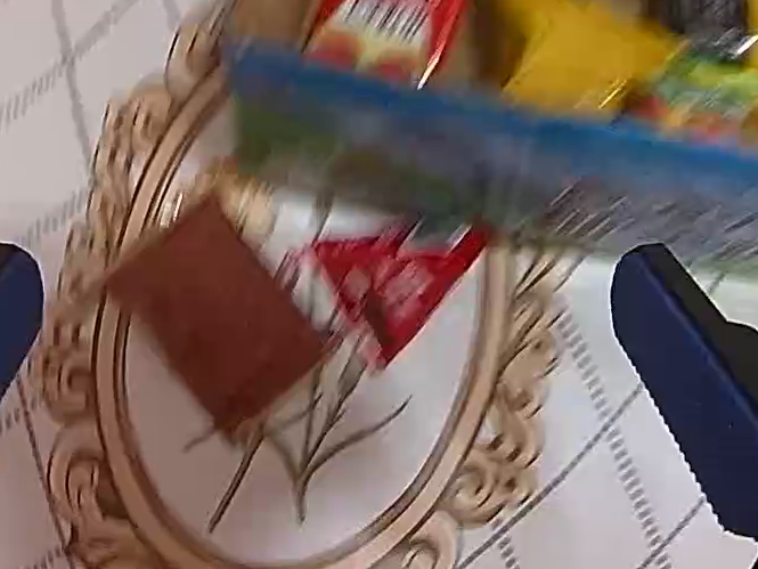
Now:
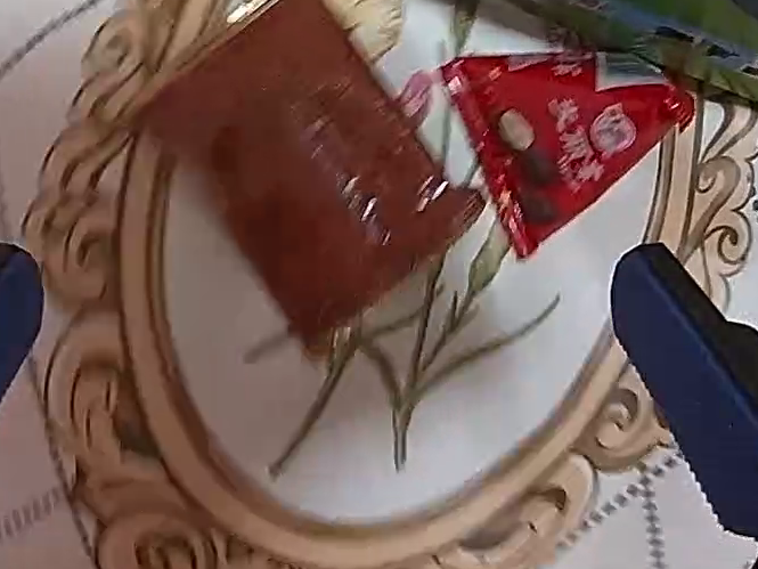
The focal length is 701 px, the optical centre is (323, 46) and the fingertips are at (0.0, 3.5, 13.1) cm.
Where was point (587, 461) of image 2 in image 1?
[449, 518]
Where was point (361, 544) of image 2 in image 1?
out of view
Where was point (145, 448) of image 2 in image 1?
[119, 514]
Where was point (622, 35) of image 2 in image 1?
[447, 208]
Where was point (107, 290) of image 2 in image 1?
[88, 404]
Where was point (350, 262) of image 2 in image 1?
[252, 377]
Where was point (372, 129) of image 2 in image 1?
[259, 290]
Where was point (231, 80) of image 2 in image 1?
[163, 261]
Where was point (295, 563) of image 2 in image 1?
out of view
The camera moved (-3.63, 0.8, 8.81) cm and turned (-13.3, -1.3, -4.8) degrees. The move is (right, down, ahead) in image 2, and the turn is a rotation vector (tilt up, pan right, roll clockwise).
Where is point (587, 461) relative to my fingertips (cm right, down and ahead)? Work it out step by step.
Match in image 1: (449, 518)
Lens distortion: too large to triangulate
Depth by eye ≈ 16.5 cm
Right of the camera ≈ 7.6 cm
Down from the camera ≈ 11.9 cm
From the fingertips = (right, down, depth) - fingertips = (7.6, 11.9, 16.5) - (0.0, 3.5, 13.1) = (7.6, 8.4, 3.4) cm
Between the fingers? no
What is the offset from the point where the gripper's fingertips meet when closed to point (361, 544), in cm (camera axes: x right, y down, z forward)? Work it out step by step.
Match in image 1: out of view, so can't triangulate
Depth by eye ≈ 15.9 cm
Right of the camera ≈ 1.1 cm
Down from the camera ≈ 13.9 cm
From the fingertips = (right, down, depth) - fingertips = (1.1, 13.9, 15.9) - (0.0, 3.5, 13.1) = (1.1, 10.4, 2.8) cm
Between the fingers? no
